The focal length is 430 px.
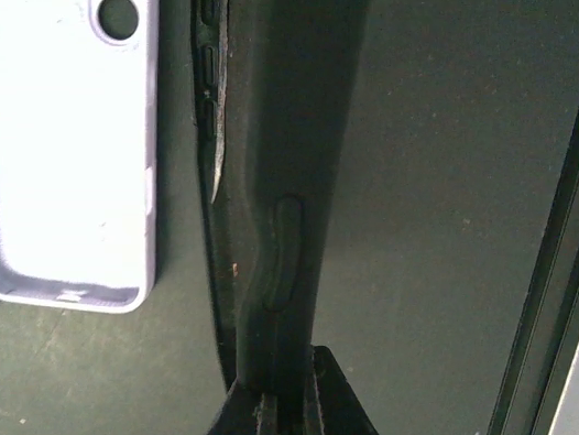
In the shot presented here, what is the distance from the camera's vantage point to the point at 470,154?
17.4 centimetres

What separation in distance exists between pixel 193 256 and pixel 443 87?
0.123m

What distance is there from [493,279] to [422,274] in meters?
0.031

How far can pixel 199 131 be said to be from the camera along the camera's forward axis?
0.558ft

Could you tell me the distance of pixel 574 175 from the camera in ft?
0.594

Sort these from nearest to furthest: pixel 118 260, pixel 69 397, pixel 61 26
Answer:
pixel 61 26 → pixel 118 260 → pixel 69 397

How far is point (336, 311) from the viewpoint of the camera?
0.193 m

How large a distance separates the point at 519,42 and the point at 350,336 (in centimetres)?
13.7

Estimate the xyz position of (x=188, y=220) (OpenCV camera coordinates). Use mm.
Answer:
(-43, 1, 182)

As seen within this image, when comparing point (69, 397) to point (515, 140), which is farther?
point (69, 397)

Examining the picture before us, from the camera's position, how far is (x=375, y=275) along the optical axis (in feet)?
0.618

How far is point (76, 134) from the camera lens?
169mm

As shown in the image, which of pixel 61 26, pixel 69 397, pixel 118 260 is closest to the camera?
pixel 61 26

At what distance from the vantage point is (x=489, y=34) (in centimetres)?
16.3

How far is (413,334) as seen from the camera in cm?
19.6

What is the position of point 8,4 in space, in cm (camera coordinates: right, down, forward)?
(-10.5, -8.0, 15.7)

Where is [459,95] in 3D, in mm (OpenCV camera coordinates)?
(66, -47, 168)

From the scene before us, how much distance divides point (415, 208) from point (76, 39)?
14.9cm

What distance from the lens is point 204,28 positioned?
0.522 ft

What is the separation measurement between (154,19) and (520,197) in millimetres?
161

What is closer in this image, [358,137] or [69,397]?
[358,137]

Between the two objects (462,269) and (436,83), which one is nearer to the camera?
(436,83)

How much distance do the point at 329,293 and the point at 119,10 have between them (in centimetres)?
14.2
